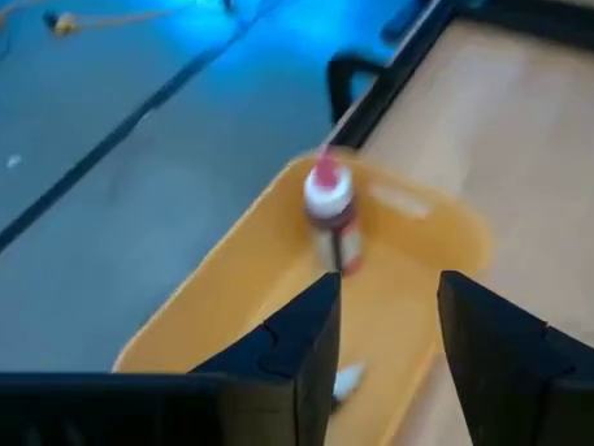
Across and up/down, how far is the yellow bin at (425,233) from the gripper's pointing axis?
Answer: 3.9 centimeters to the right and 5.9 centimeters down.
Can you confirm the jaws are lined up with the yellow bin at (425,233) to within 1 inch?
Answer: no
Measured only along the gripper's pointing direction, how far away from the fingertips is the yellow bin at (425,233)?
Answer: About 18.0 centimeters.
